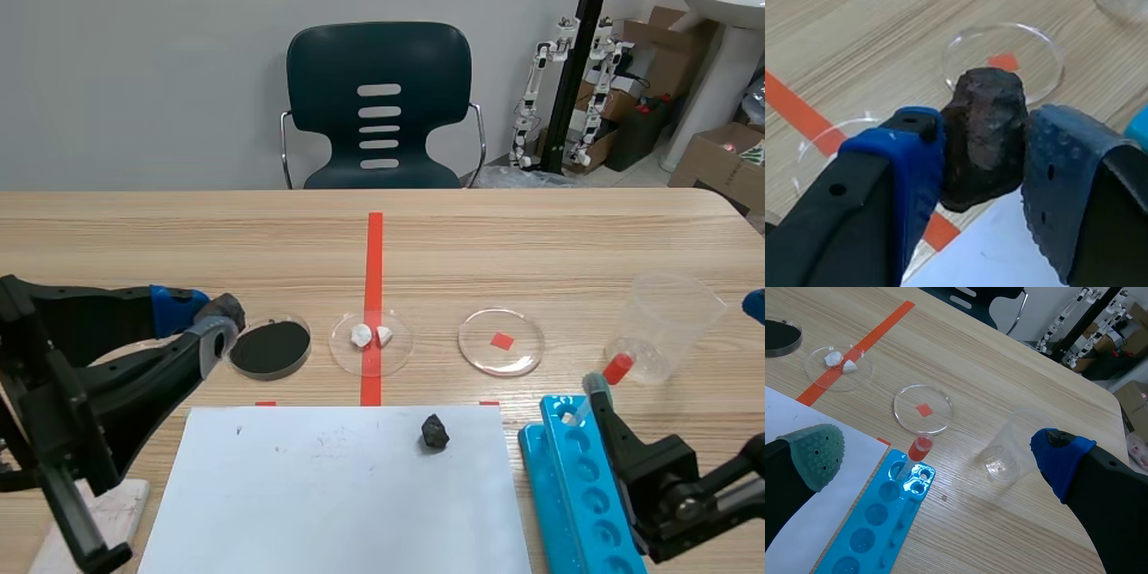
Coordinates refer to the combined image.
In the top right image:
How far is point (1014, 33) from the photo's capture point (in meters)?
0.47

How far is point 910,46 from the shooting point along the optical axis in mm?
461

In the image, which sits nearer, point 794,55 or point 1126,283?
point 1126,283

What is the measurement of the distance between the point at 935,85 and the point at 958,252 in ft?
0.46

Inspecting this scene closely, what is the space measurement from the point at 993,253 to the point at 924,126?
22.2cm

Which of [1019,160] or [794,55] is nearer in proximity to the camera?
[1019,160]

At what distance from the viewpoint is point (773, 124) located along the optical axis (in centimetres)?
40.7

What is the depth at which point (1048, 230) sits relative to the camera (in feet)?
0.47

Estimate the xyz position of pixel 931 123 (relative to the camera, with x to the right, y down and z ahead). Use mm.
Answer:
(-6, -5, 136)

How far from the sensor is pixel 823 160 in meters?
0.39

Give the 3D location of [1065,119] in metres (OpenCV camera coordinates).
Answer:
(0.025, -0.006, 0.138)

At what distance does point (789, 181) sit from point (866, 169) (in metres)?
0.28

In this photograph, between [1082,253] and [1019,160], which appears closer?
[1082,253]

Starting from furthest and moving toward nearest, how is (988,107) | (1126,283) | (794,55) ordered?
1. (794,55)
2. (988,107)
3. (1126,283)

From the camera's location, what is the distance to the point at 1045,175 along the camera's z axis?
14.1 cm

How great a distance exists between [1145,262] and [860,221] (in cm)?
5.0

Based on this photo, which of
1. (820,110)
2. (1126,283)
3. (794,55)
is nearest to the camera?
(1126,283)

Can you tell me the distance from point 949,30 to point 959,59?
0.04 metres

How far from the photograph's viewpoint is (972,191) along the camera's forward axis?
15.6 cm

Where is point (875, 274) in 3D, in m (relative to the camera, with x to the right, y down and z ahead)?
(-0.016, 0.026, 0.117)

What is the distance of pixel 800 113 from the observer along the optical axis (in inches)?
16.32

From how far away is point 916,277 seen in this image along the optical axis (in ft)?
1.09
